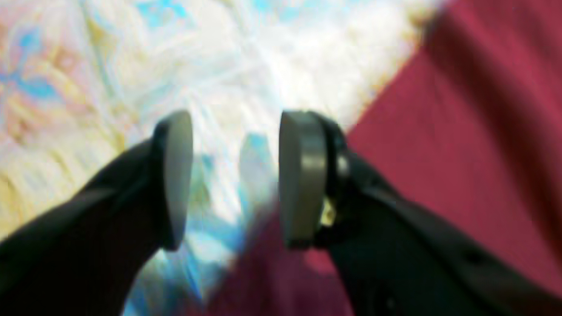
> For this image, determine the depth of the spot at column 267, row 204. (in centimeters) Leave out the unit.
17.0
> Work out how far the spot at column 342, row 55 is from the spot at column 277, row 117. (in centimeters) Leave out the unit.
4.9
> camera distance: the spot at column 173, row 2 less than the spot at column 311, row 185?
no
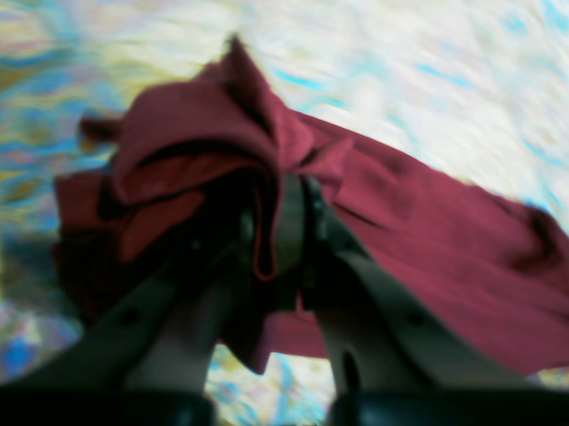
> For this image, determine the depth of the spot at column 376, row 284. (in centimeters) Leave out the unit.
7.3
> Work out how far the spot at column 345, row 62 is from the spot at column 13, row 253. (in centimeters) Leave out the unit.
24.6
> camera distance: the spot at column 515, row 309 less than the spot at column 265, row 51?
no
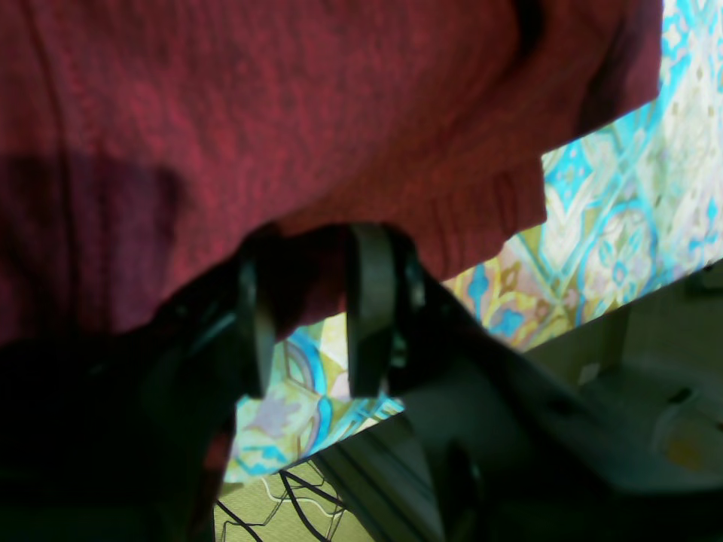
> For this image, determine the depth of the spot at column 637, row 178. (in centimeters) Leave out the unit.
24.2
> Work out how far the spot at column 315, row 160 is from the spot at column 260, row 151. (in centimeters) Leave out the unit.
1.5
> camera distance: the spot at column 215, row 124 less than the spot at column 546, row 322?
yes
